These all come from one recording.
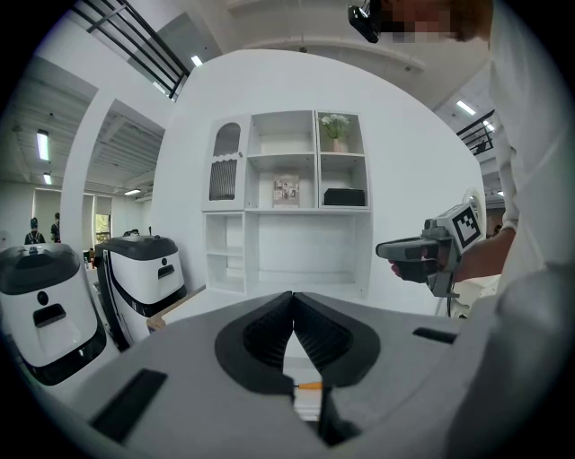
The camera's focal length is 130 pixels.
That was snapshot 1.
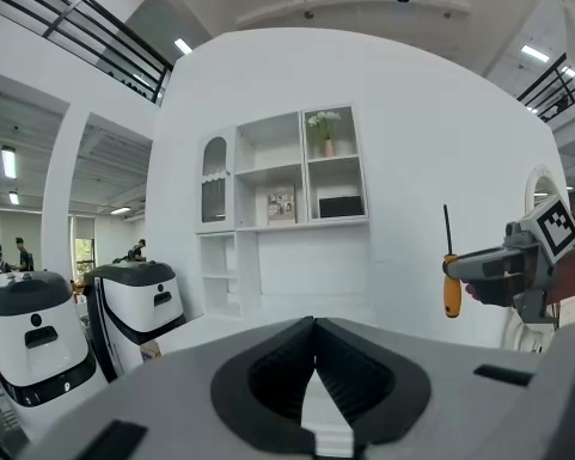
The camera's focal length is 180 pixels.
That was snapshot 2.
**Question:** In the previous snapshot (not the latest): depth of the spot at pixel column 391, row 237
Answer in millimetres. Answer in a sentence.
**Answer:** That's 837 mm.

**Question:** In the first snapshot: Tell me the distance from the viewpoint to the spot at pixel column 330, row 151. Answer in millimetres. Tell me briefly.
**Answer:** Around 741 mm.

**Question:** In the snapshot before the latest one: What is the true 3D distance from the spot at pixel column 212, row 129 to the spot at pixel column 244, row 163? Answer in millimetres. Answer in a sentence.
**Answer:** I'd say 403 mm.

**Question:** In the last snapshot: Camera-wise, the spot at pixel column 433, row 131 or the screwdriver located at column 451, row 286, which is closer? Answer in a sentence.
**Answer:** It looks like the screwdriver located at column 451, row 286 is nearer.

